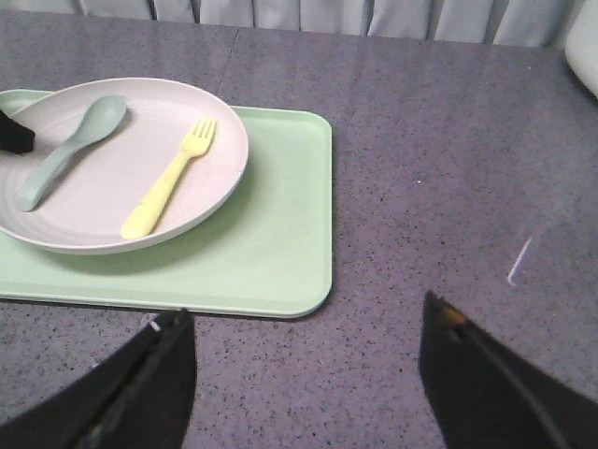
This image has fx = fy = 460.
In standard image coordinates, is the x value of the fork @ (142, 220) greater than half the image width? no
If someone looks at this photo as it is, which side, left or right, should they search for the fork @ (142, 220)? left
